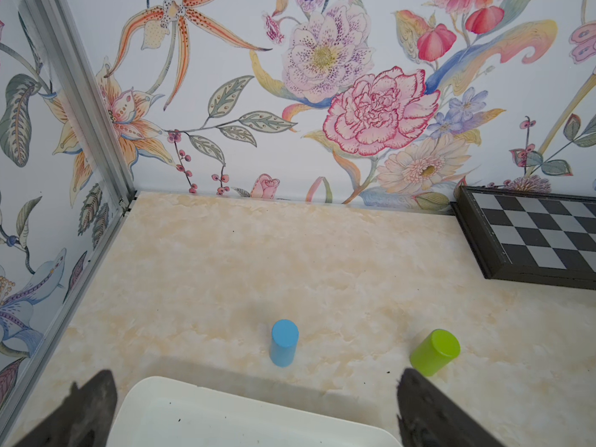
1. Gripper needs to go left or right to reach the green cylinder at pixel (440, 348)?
right
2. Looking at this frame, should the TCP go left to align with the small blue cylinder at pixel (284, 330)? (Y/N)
N
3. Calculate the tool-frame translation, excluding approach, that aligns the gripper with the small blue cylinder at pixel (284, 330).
2.7 cm right, then 14.9 cm down
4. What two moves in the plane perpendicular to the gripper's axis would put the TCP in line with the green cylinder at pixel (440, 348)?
19.0 cm right, then 15.7 cm down
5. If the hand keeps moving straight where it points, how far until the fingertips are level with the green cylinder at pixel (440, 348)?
approx. 15.1 cm
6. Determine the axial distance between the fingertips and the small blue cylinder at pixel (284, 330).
approx. 16.7 cm
